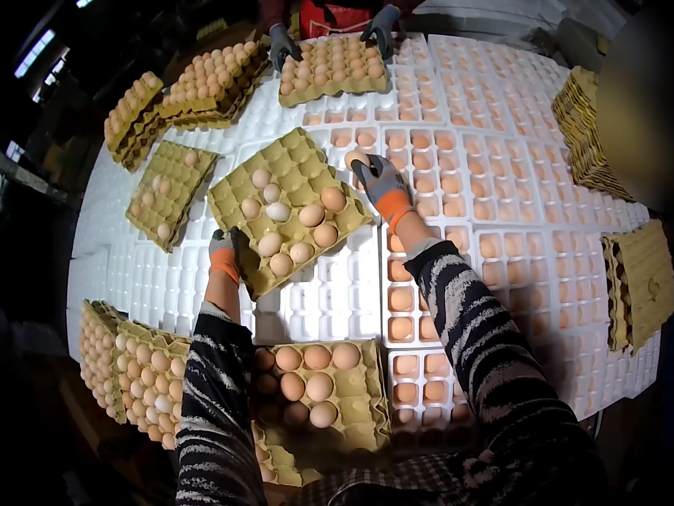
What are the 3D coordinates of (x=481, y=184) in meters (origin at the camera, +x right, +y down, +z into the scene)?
(0.318, -0.152, 0.495)

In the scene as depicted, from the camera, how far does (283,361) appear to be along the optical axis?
40.2 cm

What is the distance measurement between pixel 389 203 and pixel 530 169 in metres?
0.390

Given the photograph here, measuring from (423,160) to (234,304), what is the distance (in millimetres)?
490

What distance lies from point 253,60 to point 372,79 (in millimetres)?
385

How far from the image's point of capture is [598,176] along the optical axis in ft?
1.145

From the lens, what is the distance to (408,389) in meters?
0.445

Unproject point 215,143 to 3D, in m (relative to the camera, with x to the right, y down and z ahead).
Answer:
(-0.363, -0.315, 0.646)

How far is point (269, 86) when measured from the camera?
0.669 meters

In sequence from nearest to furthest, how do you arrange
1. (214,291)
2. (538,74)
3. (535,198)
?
1. (214,291)
2. (535,198)
3. (538,74)

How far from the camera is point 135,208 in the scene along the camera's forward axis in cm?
58.9

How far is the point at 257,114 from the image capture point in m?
0.639

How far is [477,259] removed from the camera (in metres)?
0.451

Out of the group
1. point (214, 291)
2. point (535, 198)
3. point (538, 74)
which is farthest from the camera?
point (538, 74)

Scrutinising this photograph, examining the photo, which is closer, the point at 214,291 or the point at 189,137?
the point at 214,291

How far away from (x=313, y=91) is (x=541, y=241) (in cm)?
67.2

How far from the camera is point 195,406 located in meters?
0.249

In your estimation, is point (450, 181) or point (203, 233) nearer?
point (450, 181)

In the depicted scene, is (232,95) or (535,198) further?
(232,95)

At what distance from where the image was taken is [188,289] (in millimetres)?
553

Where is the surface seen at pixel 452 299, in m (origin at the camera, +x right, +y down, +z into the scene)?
(0.153, 0.063, 0.318)

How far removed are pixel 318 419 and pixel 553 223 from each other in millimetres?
632

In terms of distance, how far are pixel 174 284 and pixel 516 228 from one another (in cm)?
81.3
